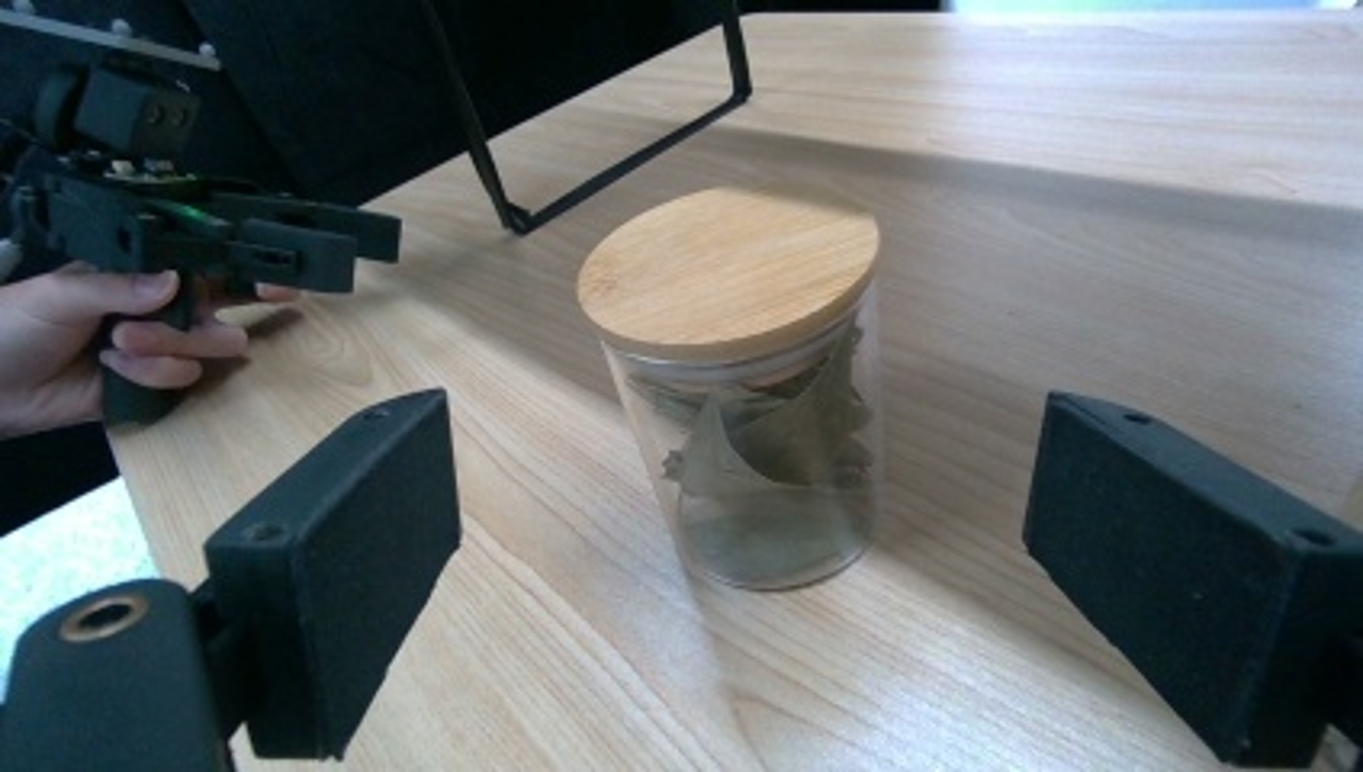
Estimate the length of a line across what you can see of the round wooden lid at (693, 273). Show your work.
Actual size ~ 6.5 cm
Edge pixels: (583, 273), (872, 273)
Size in the image = 872 - 583 = 289 px
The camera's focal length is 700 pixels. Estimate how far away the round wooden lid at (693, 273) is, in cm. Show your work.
Depth = focal length * actual size / size in the image = 700 * 6.5 / 289 = 15.7 cm
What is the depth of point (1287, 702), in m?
0.061
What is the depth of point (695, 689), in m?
0.169
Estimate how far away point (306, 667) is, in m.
0.063
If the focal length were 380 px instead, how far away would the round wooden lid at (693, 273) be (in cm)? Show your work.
Depth = focal length * actual size / size in the image = 380 * 6.5 / 289 = 8.5 cm
